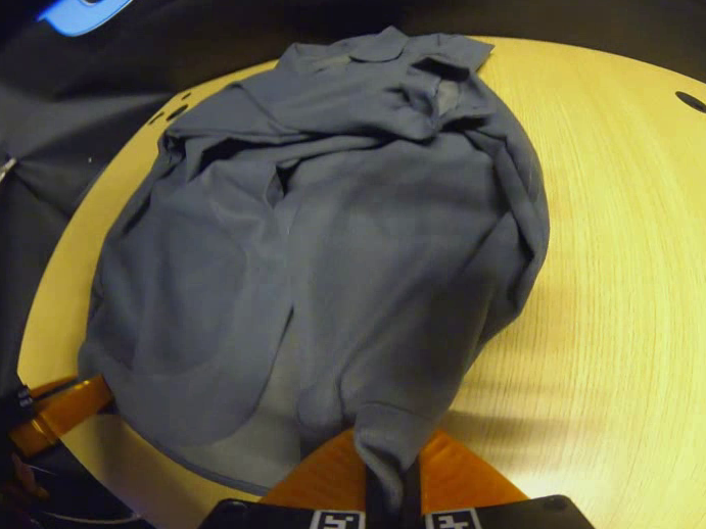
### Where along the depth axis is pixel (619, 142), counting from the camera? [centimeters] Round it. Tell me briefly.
The picture puts pixel (619, 142) at a depth of 20 centimetres.

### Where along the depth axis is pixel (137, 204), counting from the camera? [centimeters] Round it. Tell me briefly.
The picture puts pixel (137, 204) at a depth of 31 centimetres.

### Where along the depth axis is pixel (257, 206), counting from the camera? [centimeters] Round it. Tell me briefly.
The picture puts pixel (257, 206) at a depth of 23 centimetres.

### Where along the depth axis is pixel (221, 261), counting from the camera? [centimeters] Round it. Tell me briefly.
The picture puts pixel (221, 261) at a depth of 23 centimetres.

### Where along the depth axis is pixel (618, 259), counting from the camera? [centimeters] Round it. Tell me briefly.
The picture puts pixel (618, 259) at a depth of 16 centimetres.

